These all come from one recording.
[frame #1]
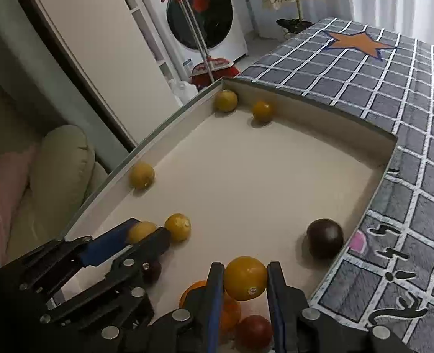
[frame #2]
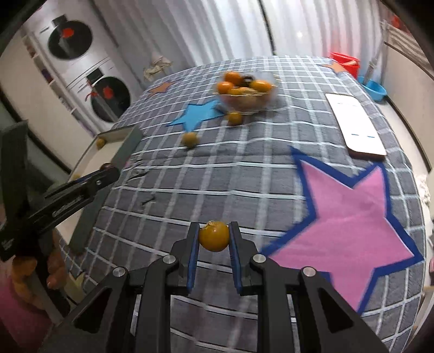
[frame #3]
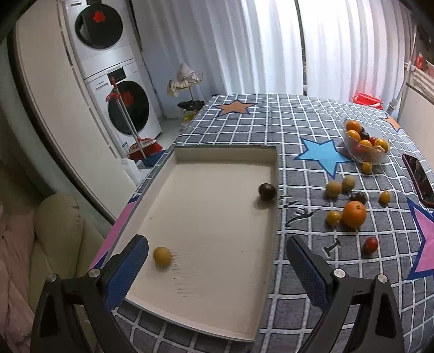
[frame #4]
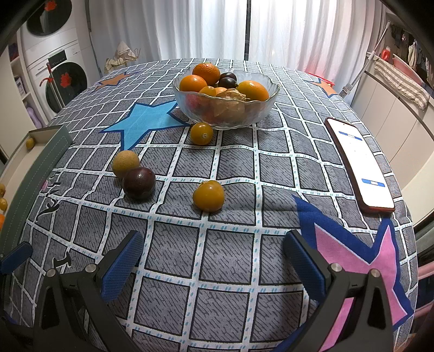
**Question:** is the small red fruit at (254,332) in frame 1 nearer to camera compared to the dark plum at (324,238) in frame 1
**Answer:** Yep.

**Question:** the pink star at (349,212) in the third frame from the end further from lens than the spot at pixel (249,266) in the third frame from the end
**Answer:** Yep.

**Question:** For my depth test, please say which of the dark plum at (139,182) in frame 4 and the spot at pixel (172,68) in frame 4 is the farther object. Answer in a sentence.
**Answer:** That would be the spot at pixel (172,68) in frame 4.

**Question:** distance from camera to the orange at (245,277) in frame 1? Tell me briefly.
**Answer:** 4.0 in from the camera.

